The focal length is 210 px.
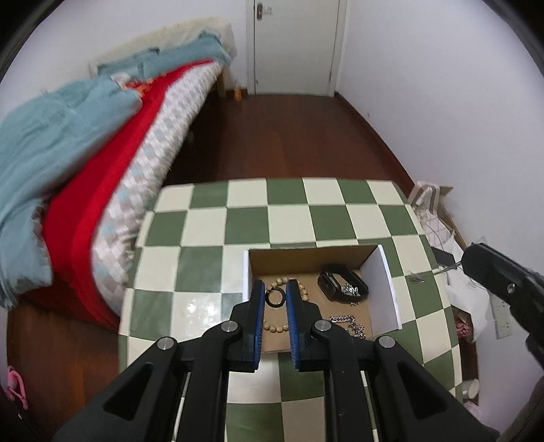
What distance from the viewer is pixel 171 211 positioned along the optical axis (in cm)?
37.2

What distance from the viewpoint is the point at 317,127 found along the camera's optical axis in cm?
145.3

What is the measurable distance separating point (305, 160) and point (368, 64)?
43.11 inches

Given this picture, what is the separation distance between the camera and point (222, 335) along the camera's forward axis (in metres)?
0.074

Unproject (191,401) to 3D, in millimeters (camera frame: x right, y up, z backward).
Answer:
(-24, -49, -41)

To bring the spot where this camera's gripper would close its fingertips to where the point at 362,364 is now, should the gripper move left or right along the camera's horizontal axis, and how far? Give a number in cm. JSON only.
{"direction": "right", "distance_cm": 3.5}

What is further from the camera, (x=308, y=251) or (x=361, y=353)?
(x=308, y=251)

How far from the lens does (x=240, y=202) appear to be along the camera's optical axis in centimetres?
38.8

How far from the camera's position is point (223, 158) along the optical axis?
118.5 cm

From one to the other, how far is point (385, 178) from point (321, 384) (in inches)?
49.37

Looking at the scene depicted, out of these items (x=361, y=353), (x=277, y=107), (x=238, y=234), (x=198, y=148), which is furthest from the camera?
(x=277, y=107)

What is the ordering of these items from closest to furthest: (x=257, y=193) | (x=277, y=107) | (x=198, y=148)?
(x=257, y=193) < (x=198, y=148) < (x=277, y=107)

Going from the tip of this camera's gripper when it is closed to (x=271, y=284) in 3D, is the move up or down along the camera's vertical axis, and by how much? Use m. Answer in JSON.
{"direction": "down", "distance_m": 0.043}

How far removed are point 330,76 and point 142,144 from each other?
2.123 metres

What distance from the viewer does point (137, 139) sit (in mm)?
476

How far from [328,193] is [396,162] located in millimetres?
1094

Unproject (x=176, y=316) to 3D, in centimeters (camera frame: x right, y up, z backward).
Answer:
(-14.3, -12.6, -26.3)

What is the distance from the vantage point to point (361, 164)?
1.212m

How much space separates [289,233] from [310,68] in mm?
2163

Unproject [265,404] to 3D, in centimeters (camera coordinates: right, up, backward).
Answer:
(-1.1, -22.5, -20.1)

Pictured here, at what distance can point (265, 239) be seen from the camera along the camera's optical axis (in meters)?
0.345

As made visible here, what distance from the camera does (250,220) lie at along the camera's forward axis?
36.5 centimetres

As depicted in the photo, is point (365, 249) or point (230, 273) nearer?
point (365, 249)

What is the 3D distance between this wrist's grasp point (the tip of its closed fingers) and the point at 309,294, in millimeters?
180

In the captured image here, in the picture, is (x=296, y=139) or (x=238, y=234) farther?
(x=296, y=139)

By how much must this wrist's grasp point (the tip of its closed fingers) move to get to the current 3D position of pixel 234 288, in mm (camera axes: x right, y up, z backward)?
(-58, -50, -164)

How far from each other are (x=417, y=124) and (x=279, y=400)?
1358 mm
